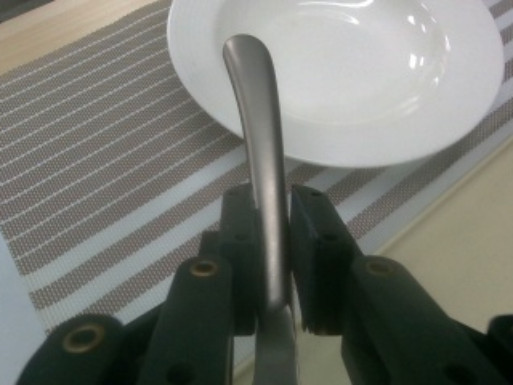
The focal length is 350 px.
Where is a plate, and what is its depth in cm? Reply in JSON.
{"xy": [388, 64], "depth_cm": 24.2}
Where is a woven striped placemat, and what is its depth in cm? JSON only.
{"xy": [108, 164], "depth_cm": 21.6}
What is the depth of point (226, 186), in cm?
20.9
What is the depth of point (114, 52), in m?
0.26
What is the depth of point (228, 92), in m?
0.20
